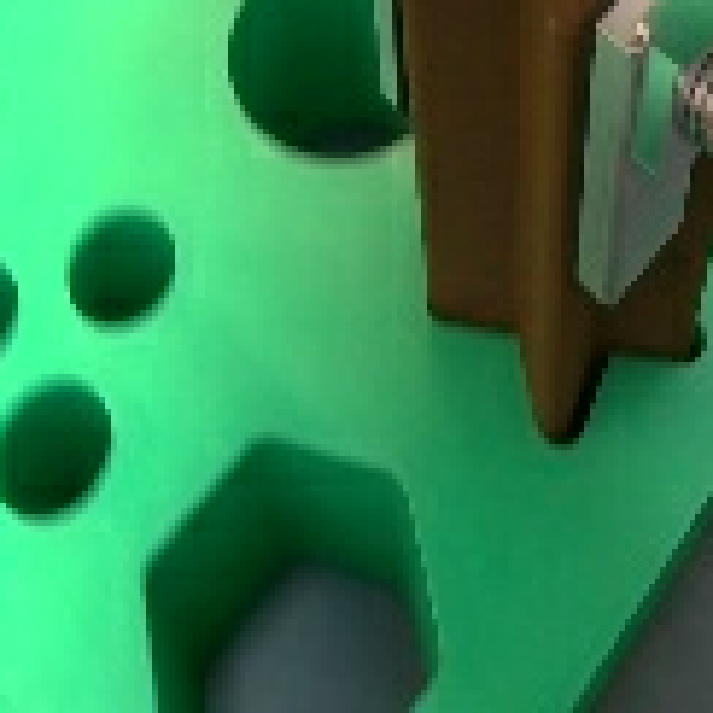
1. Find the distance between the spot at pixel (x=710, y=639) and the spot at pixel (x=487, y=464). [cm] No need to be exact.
7 cm
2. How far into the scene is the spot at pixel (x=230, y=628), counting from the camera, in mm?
201 mm
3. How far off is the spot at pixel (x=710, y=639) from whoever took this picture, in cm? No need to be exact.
20 cm
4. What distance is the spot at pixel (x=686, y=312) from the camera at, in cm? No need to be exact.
16 cm
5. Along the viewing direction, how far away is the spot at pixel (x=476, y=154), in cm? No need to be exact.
15 cm
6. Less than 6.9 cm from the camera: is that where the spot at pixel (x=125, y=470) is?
No
